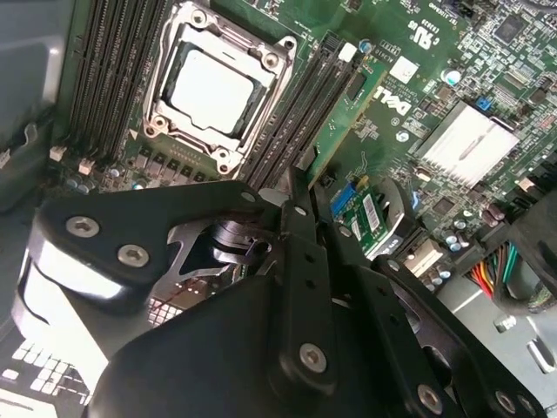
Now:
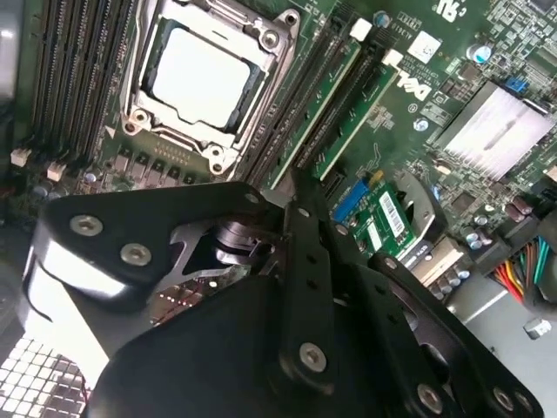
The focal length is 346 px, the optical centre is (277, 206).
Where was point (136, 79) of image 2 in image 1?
[157, 91]
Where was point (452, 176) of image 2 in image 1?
[432, 183]
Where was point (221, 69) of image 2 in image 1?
[229, 84]
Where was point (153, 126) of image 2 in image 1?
[170, 130]
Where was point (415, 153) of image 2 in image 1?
[398, 161]
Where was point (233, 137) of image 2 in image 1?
[238, 142]
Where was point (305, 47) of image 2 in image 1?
[302, 67]
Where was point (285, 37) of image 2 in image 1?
[283, 58]
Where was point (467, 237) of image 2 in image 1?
[447, 239]
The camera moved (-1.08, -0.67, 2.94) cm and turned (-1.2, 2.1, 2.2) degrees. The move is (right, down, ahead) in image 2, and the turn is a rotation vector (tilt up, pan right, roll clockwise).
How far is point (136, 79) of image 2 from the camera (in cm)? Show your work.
Same point in image 1: (157, 91)
Lens distortion: small
Without the rotation = (157, 91) rotated by (1.2, -2.1, -2.2) degrees = (137, 86)
Disparity in y = 86 - 79 = 7 px, too small to triangulate
Depth ≈ 18.6 cm
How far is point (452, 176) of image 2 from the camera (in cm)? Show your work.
Same point in image 1: (432, 183)
Lens distortion: small
Without the rotation = (432, 183) rotated by (1.2, -2.1, -2.2) degrees = (416, 171)
Disparity in x = 416 - 452 = -36 px
Pixels from centre = 416 - 277 = 139 px
Depth = (focal length × move right - pixels from centre × move ahead) / disparity = (346 × (-1.08) - 139 × 2.94) / (-36) = (-373.68 - 408.66) / (-36) = -782.34 / (-36) = 21.7 cm
